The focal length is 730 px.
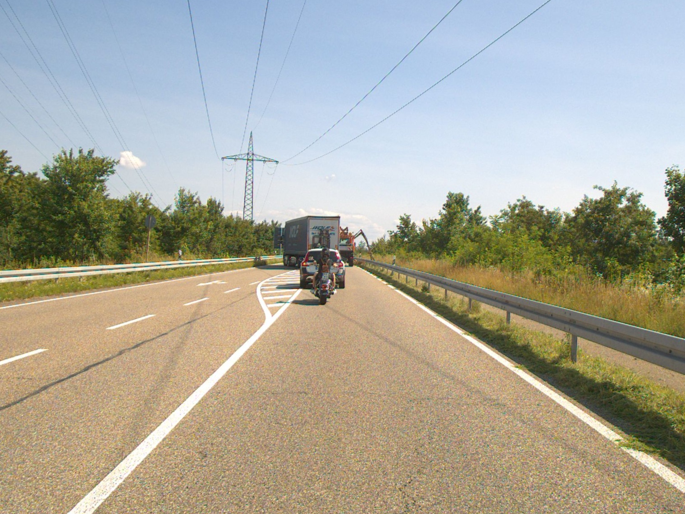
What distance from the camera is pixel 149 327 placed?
14.2 meters

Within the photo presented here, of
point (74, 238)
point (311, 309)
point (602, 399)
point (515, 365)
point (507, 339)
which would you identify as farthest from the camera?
point (74, 238)

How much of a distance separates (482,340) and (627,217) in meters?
29.3

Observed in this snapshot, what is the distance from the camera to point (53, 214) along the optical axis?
37.5 meters

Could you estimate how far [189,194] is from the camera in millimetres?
62069

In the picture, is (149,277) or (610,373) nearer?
(610,373)

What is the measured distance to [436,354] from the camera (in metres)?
10.7

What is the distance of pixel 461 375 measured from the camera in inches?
352

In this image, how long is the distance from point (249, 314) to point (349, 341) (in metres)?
5.28

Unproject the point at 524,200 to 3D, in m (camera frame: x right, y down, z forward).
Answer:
(14.84, -4.35, 58.72)

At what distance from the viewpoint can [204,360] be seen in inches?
393

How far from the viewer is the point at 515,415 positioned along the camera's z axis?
6.91 m

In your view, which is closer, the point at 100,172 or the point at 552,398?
the point at 552,398

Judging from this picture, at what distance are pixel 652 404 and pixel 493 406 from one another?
1.51 meters

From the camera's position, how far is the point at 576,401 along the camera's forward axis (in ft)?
24.3

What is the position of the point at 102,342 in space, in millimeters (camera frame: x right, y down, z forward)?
(-3827, 1299, 11793)

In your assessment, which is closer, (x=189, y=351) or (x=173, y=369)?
(x=173, y=369)

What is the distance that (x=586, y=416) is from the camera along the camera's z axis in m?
6.76

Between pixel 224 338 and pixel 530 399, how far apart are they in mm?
6393

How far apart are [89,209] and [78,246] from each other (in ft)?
11.8

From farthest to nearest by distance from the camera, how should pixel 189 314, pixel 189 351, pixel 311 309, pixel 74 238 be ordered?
pixel 74 238 → pixel 311 309 → pixel 189 314 → pixel 189 351

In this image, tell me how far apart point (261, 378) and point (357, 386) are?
119 cm

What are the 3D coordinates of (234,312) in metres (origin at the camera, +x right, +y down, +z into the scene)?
(-2.59, 1.27, 17.60)
